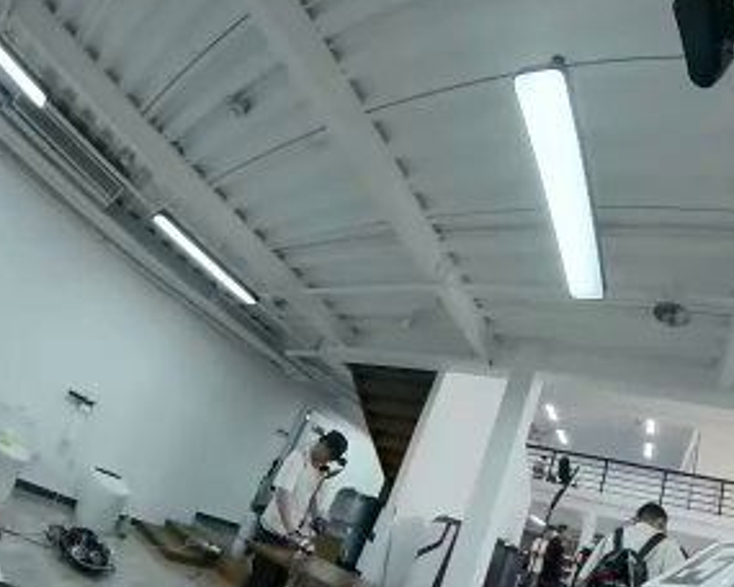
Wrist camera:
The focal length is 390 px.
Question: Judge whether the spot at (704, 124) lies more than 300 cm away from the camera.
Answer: No.

